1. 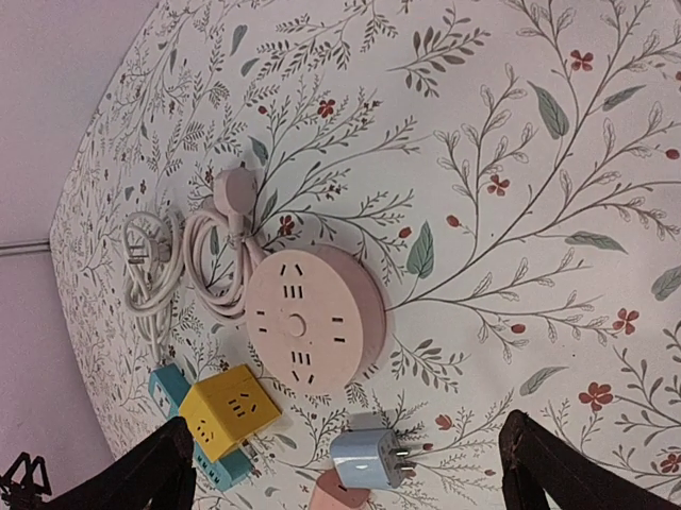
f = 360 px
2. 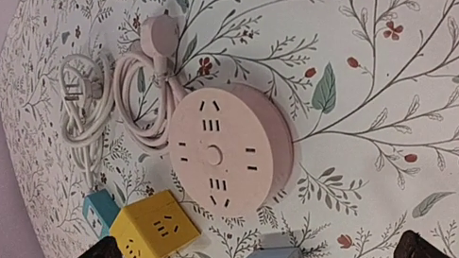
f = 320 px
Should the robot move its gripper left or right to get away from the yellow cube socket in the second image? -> Right
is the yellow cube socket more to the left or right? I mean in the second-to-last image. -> Left
